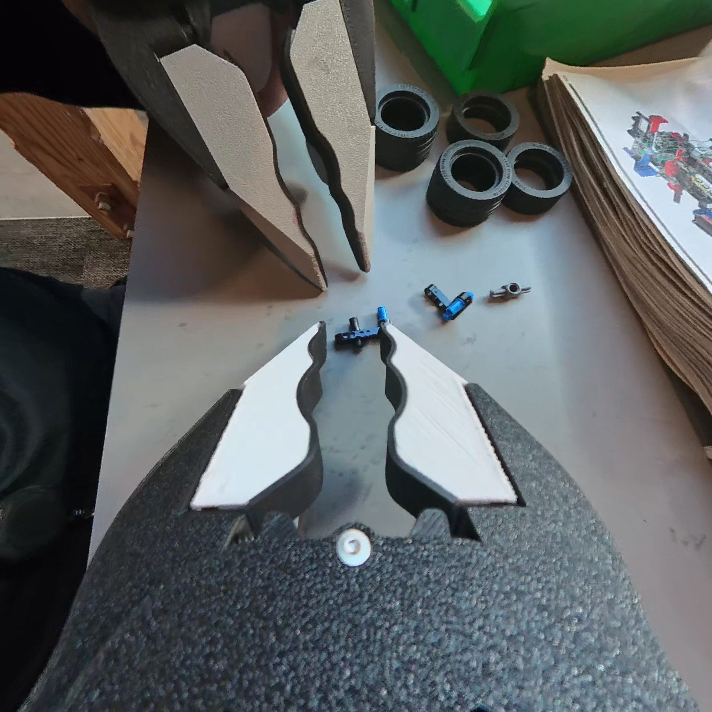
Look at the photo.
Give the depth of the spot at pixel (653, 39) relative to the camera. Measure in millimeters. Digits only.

230

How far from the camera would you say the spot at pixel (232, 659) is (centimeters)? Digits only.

4.0

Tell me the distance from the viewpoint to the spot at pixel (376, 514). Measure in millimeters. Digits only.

140

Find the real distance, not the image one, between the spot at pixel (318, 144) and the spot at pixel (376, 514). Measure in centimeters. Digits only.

17.0

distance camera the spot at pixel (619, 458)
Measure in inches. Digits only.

6.0

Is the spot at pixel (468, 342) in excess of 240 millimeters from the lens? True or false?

False

